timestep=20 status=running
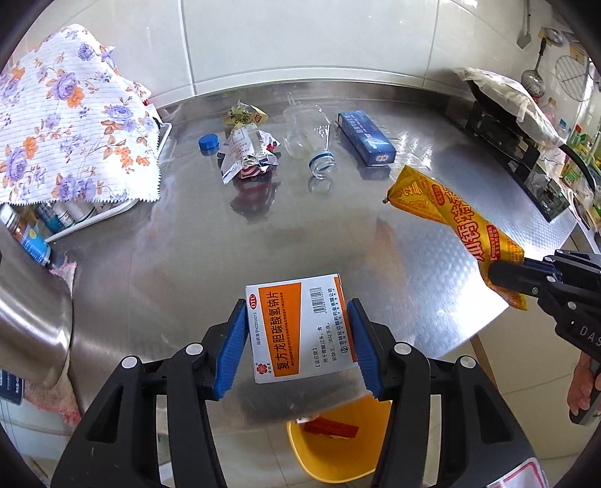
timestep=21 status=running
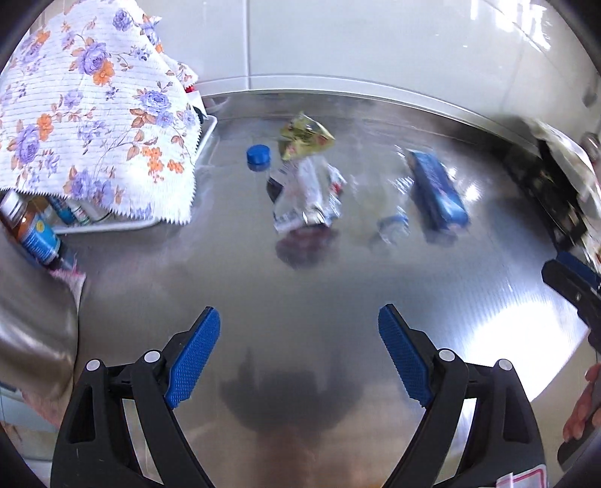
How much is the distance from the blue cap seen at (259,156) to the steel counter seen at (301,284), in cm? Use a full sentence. The vector from the blue cap seen at (259,156) to the steel counter seen at (301,284) has a length of 17.4 centimeters.
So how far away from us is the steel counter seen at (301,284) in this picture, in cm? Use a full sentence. From the viewpoint of this photo, the steel counter seen at (301,284) is 19.3 centimeters away.
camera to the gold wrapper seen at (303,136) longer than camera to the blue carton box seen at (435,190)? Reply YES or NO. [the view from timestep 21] YES.
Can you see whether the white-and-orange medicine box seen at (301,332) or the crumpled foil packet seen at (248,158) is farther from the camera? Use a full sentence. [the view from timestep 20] Of the two, the white-and-orange medicine box seen at (301,332) and the crumpled foil packet seen at (248,158), the farther is the crumpled foil packet.
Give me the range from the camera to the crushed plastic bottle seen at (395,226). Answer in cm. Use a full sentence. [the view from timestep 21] Looking through the camera, the crushed plastic bottle seen at (395,226) is about 20.1 centimeters away.
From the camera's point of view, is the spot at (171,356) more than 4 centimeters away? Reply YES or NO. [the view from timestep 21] YES.
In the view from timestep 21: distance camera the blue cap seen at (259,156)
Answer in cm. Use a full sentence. Measured from the camera, the blue cap seen at (259,156) is 27.4 centimeters away.
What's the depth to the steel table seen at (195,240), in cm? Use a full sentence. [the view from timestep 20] The steel table seen at (195,240) has a depth from the camera of 21.4 centimeters.
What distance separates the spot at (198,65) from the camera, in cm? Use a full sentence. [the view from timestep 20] The depth of the spot at (198,65) is 31.2 centimeters.
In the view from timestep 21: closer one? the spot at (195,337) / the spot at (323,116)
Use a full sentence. Comparing how far the spot at (195,337) and the spot at (323,116) are from the camera, the nearer is the spot at (195,337).
